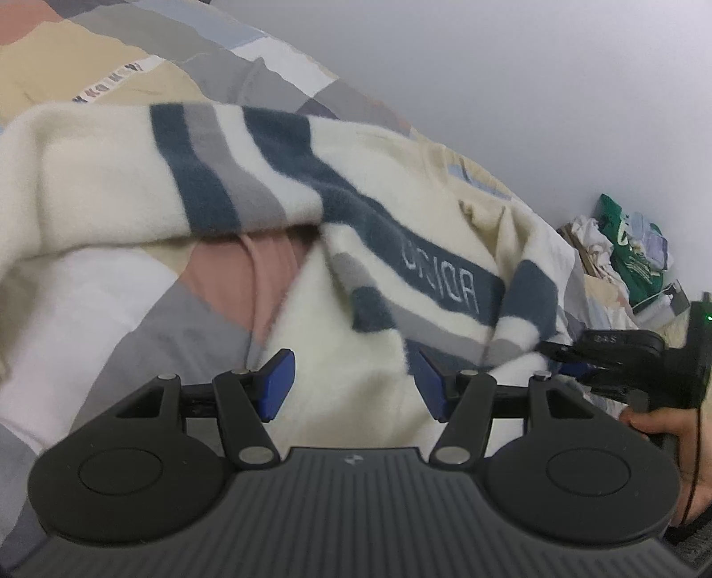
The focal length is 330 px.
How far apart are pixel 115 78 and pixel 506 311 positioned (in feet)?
1.74

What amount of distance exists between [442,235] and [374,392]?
26.5 cm

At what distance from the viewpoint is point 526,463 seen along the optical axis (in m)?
0.05

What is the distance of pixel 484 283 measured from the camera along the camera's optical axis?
0.40 meters

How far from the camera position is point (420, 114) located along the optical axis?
1009 millimetres

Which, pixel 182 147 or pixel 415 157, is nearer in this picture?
pixel 182 147

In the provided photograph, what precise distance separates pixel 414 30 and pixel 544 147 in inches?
23.61

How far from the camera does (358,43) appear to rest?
0.87 m

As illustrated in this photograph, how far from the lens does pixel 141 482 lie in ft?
0.15

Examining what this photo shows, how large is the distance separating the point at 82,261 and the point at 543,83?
1228 millimetres

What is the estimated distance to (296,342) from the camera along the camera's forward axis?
7.88 inches

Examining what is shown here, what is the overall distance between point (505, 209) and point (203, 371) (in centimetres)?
49.0

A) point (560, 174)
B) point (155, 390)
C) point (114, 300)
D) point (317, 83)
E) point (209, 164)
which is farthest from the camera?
point (560, 174)

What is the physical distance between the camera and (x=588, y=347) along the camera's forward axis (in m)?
0.24

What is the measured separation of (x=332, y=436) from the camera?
17.5 centimetres

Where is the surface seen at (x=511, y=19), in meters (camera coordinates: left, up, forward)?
(-0.511, 0.821, 0.695)

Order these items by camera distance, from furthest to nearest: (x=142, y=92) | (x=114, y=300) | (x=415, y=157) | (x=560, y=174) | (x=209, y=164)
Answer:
(x=560, y=174) → (x=415, y=157) → (x=142, y=92) → (x=209, y=164) → (x=114, y=300)

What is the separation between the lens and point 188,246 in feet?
0.72

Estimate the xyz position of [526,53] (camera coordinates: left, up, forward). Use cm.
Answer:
(-57.1, 73.3, 76.2)

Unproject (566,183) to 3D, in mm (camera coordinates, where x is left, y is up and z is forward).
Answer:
(-833, 377, 1034)

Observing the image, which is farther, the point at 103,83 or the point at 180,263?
the point at 103,83

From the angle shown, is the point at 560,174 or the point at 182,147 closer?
the point at 182,147

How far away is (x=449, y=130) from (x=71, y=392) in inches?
46.55
